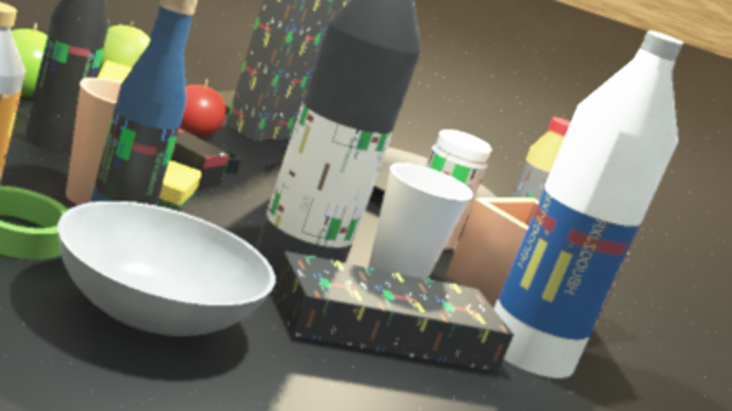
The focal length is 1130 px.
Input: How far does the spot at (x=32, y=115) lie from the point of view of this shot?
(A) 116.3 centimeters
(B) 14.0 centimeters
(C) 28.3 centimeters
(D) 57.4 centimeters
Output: A
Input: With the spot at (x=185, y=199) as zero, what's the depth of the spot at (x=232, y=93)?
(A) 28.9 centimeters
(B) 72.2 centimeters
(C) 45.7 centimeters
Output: C
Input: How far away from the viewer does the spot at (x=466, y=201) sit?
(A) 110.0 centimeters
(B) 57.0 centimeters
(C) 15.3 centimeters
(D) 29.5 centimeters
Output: A
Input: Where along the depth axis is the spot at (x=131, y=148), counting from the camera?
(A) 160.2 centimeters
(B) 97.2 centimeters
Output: B
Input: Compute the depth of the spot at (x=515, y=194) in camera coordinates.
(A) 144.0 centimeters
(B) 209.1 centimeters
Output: A
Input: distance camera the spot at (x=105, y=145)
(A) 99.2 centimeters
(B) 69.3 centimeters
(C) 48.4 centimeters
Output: A
